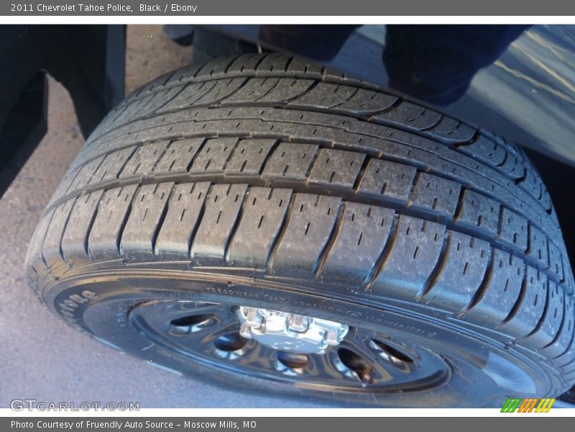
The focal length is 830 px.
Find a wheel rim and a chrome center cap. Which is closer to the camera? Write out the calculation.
Wheel rim: at (283, 366), depth ≈ 126.5 cm
Chrome center cap: at (289, 330), depth ≈ 113.4 cm
Depths: 113.4 < 126.5
Closer to the camera: chrome center cap
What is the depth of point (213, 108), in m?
1.006
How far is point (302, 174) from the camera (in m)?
0.920
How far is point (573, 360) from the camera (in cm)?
102.4
